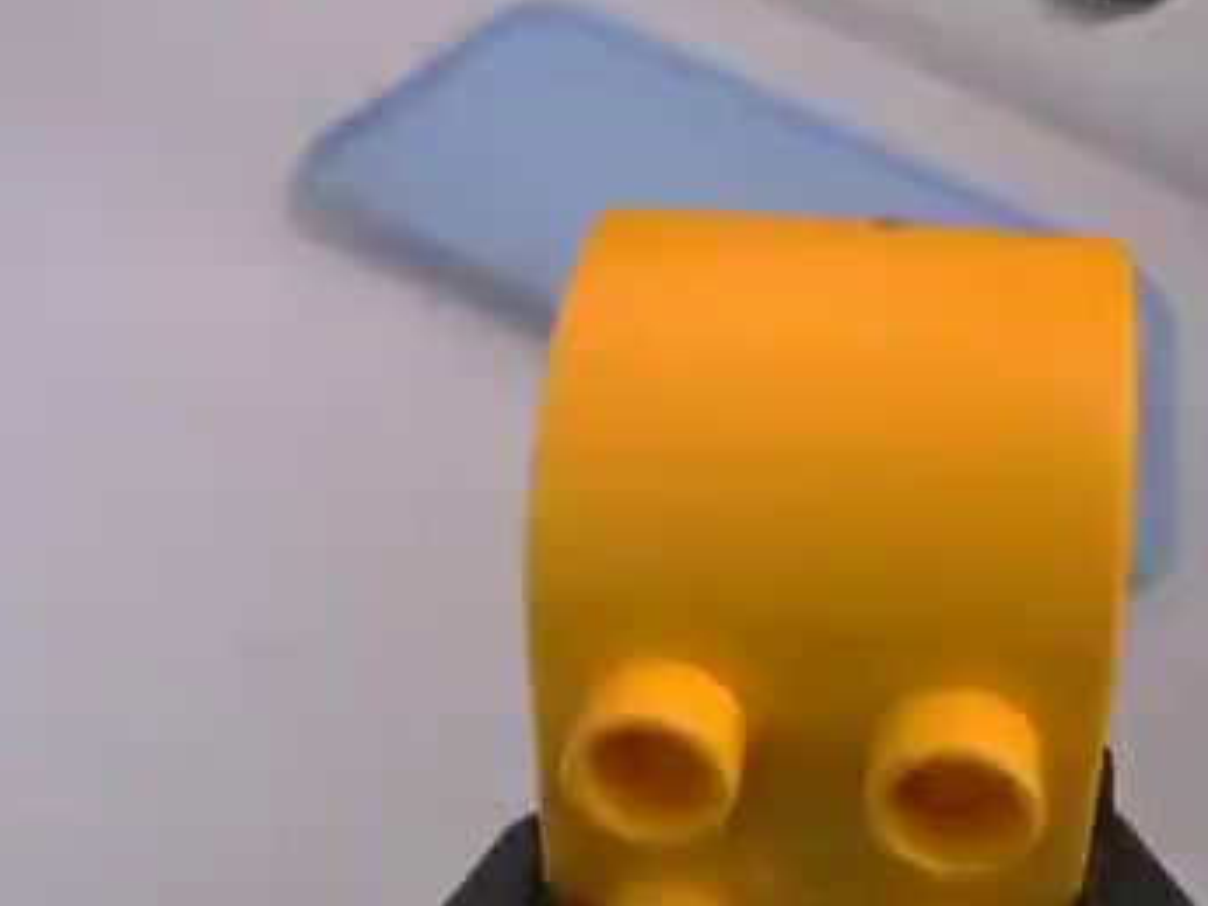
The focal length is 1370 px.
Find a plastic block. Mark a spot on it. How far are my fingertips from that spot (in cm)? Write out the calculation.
Where the fingertips would meet: pixel (811, 887), depth ≈ 9.5 cm
Plastic block: pixel (831, 446), depth ≈ 7.5 cm
Forward = object depth - fingertip depth = 7.5 - 9.5 = -2.0 cm
Right of the fingertips ≈ 0.1 cm
Down from the fingertips ≈ -3.1 cm
Straight-line distance = √(forward² + right² + down²) = √((-2.0)² + 0.1² + (-3.1)²) = 3.7 cm
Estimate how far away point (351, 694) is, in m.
0.37
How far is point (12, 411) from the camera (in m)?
0.41
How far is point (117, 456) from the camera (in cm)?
40.8
